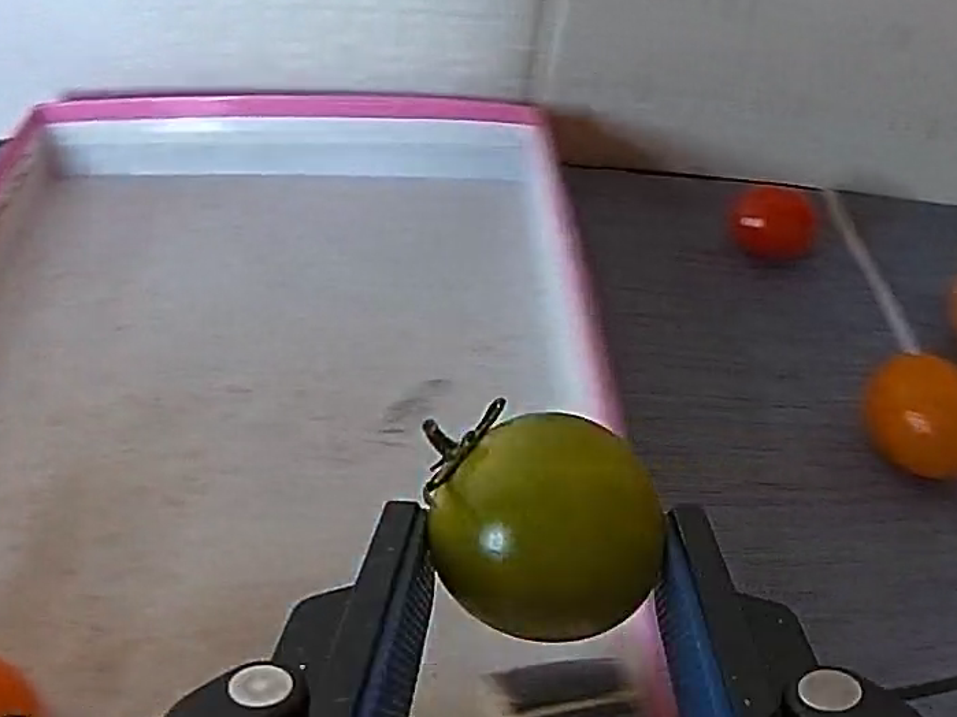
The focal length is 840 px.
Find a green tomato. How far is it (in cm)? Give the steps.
Position in the image: (544, 526)
Endpoints: (427, 520), (664, 520)
Span in the image = 664 - 427 = 237 px
Physical span: about 3.1 cm
Depth = focal length * physical span / span in the image = 840 * 3.1 / 237 = 11.0 cm
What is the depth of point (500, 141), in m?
0.291
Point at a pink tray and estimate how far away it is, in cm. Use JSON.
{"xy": [301, 106], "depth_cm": 27.9}
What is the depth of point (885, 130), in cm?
31.6
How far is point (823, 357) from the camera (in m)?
0.263
